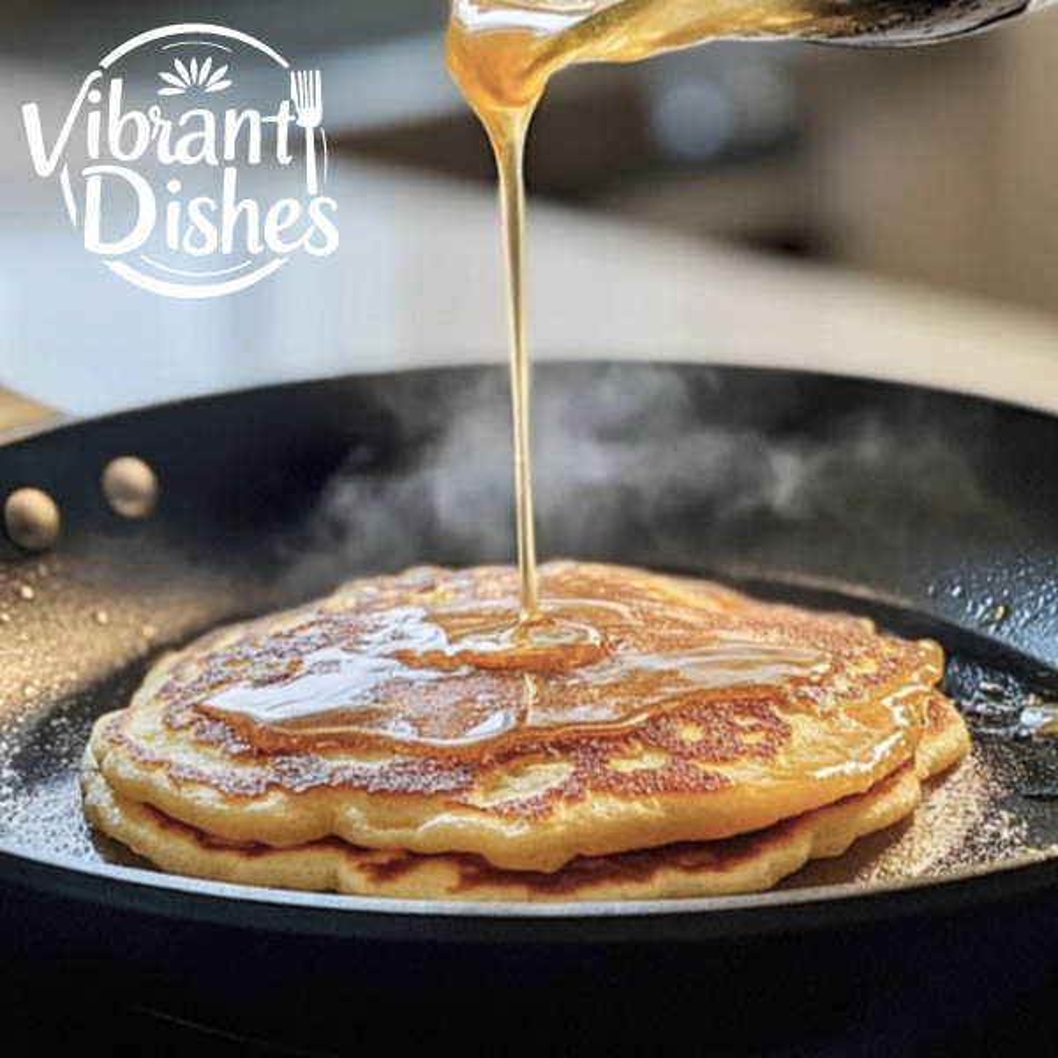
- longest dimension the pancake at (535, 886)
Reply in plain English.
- The object referred to as the pancake at (535, 886) is roughly 5.8 inches long.
